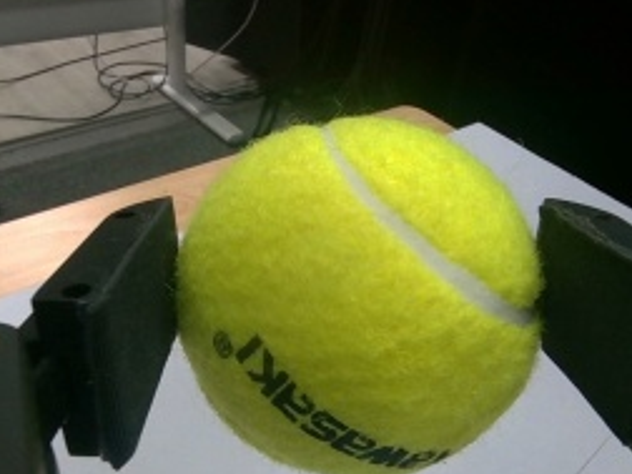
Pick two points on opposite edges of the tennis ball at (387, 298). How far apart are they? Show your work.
Actual span ≈ 6.5 cm
Edge pixels: (179, 298), (535, 298)
Span in pixels = 535 - 179 = 356 px
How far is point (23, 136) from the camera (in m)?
1.671
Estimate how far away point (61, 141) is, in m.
1.694
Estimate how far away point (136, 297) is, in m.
0.087
